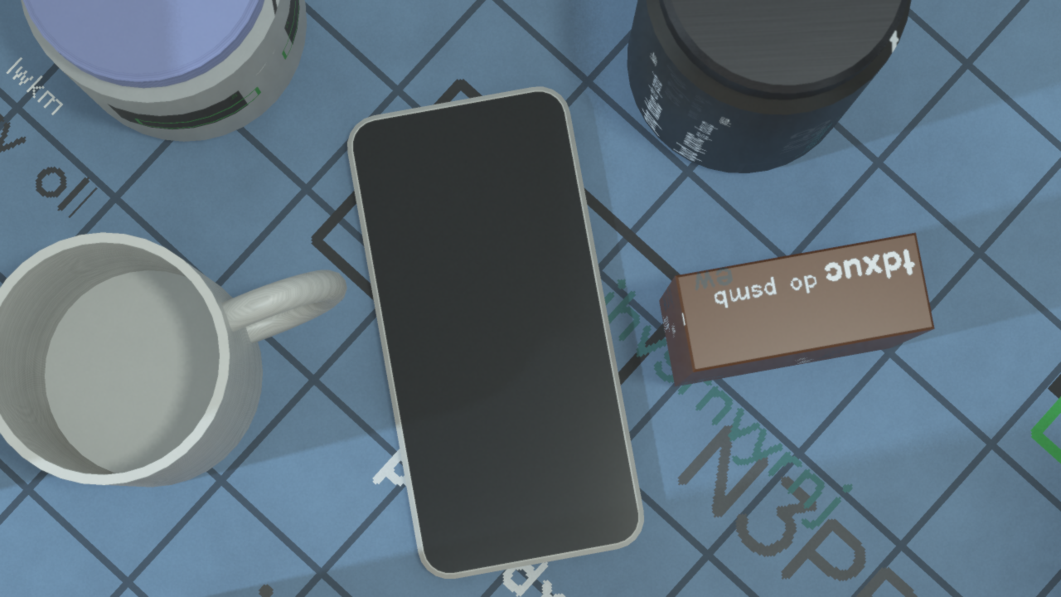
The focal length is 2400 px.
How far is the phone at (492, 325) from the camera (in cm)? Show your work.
True size ≈ 15.8 cm
Edges: (452, 101), (536, 563)
Size in pixels = √((536 - 452)² + (563 - 101)²) = 470 px
Distance from the camera = focal length × true size / size in pixels = 2400 × 15.8 / 470 = 80.7 cm
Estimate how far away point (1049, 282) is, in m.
0.817
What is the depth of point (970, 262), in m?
0.817
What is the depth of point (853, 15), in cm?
67.4
